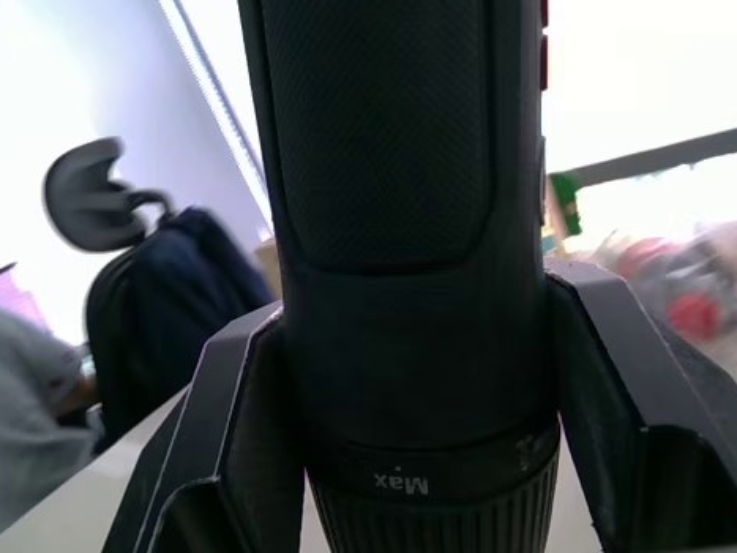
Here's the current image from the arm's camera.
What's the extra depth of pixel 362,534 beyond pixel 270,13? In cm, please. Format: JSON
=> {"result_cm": 2.2}
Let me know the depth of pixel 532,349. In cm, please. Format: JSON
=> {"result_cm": 7.9}
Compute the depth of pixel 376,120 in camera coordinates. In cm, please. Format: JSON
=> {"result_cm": 6.4}
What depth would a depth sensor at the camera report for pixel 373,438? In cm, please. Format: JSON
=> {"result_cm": 7.8}
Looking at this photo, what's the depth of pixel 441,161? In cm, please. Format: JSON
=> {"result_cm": 6.5}
